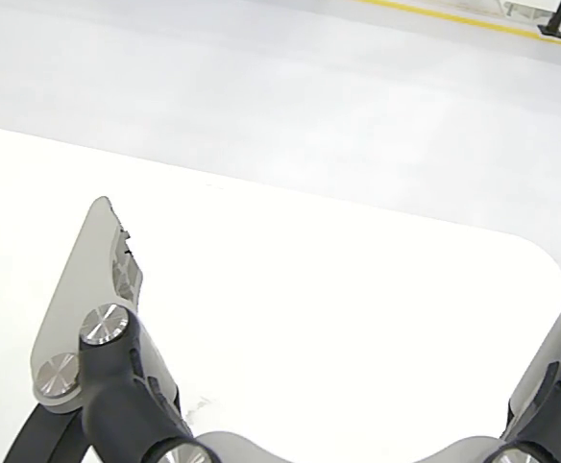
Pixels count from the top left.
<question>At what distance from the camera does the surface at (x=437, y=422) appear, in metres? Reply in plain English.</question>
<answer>The z-distance from the camera to the surface at (x=437, y=422) is 0.336 metres.</answer>
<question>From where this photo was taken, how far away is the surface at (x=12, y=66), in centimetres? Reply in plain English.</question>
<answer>From the lens, the surface at (x=12, y=66) is about 182.7 centimetres away.</answer>
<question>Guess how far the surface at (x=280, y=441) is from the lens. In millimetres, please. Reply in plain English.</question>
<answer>From the viewpoint of this photo, the surface at (x=280, y=441) is 333 millimetres away.</answer>
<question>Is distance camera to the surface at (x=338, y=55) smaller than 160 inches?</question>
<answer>Yes</answer>
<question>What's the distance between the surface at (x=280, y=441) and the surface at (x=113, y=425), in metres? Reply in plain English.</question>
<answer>Straight-line distance, the surface at (x=280, y=441) to the surface at (x=113, y=425): 0.282 metres.</answer>
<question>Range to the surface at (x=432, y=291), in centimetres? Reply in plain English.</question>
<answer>The surface at (x=432, y=291) sits 40.8 centimetres from the camera.</answer>
